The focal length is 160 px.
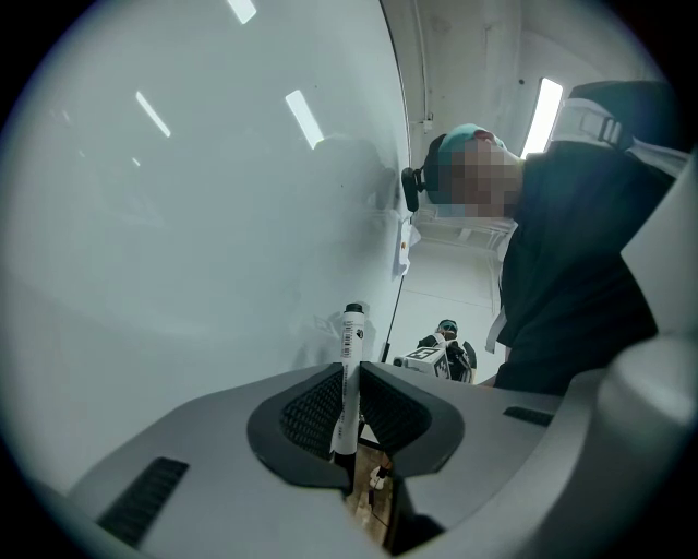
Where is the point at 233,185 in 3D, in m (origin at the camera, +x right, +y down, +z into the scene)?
(-0.054, -0.045, 0.062)

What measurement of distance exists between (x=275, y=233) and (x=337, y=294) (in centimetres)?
10.4

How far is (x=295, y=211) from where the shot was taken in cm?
10.3

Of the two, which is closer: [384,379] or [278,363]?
[384,379]

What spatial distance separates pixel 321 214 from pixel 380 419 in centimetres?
15.3

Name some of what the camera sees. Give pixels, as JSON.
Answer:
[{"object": "marker", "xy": [350, 345]}]

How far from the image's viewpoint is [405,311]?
215.8 centimetres

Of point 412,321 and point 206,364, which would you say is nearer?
point 206,364

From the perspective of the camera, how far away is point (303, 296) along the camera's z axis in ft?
0.42

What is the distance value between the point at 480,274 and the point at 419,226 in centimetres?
125.6

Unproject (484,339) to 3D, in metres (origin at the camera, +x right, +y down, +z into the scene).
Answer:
(1.759, 0.752, 1.728)

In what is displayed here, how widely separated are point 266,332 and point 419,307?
90.76 inches

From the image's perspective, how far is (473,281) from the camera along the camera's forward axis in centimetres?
213.0

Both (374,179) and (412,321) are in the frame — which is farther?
(412,321)

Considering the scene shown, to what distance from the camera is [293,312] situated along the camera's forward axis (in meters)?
0.12

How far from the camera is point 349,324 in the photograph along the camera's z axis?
114 millimetres

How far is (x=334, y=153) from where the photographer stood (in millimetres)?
127

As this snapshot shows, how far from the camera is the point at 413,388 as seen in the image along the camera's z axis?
0.07 m
